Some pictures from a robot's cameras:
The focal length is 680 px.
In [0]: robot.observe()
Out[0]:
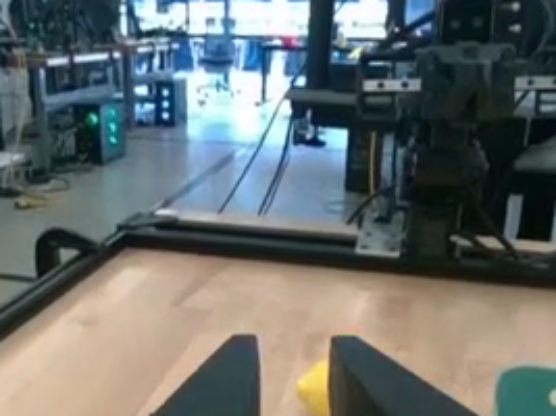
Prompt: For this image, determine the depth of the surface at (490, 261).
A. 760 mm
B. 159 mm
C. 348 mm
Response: A

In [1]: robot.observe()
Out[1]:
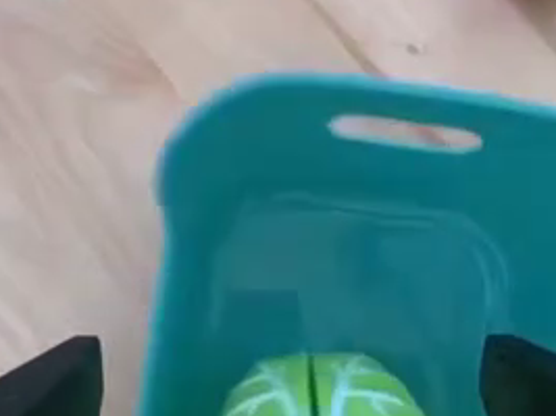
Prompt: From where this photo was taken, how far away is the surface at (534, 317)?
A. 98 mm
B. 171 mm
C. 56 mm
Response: B

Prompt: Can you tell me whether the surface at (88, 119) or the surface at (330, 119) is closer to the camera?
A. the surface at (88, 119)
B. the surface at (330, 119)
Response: B

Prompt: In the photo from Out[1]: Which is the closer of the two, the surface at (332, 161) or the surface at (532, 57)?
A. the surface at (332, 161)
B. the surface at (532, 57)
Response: A

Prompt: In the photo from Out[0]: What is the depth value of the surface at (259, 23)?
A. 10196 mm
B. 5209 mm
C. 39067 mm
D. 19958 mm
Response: B

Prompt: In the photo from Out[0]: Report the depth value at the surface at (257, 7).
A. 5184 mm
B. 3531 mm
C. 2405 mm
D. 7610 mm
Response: A

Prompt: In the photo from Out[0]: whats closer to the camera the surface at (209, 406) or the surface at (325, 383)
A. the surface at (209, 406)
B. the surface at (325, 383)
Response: A

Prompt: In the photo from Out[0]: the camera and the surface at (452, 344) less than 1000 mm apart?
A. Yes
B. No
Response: A

